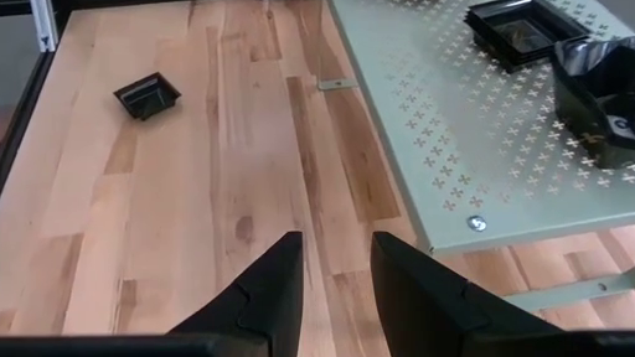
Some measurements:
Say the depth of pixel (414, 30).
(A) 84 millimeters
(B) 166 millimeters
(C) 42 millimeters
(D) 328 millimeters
D

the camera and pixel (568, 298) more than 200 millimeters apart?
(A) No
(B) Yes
B

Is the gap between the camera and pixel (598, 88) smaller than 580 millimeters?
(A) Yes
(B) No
A

